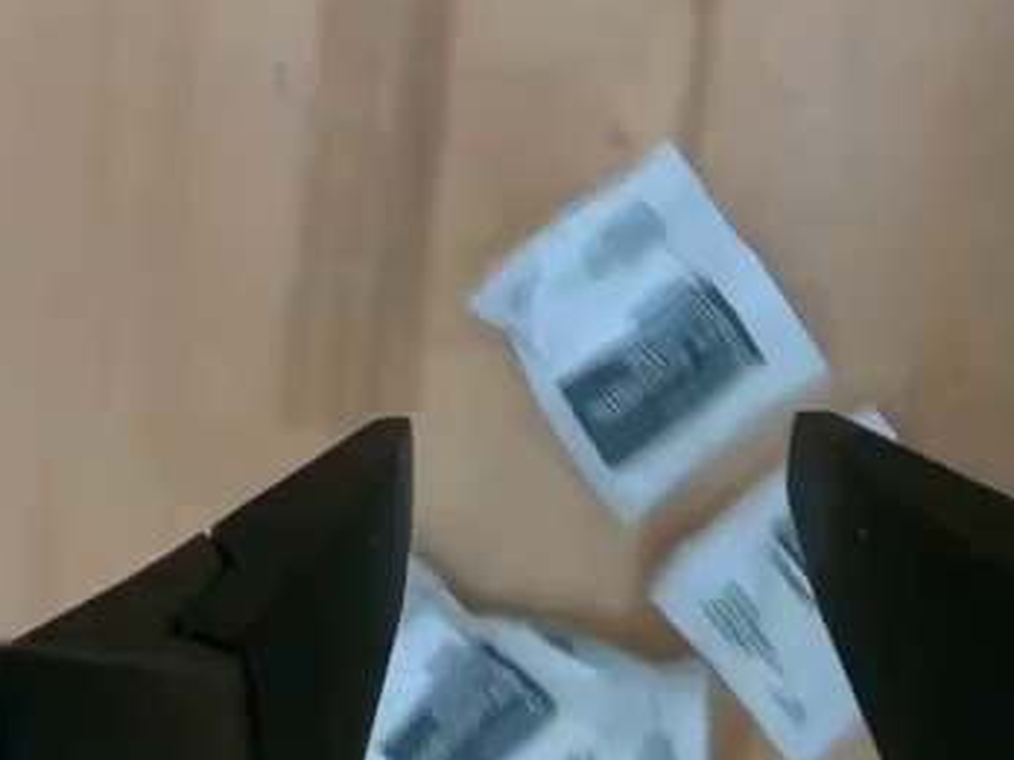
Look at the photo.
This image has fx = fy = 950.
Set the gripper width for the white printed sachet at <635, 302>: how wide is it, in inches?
My estimate is 1.9 in.
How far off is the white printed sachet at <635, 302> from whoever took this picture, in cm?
17.3 cm, roughly.
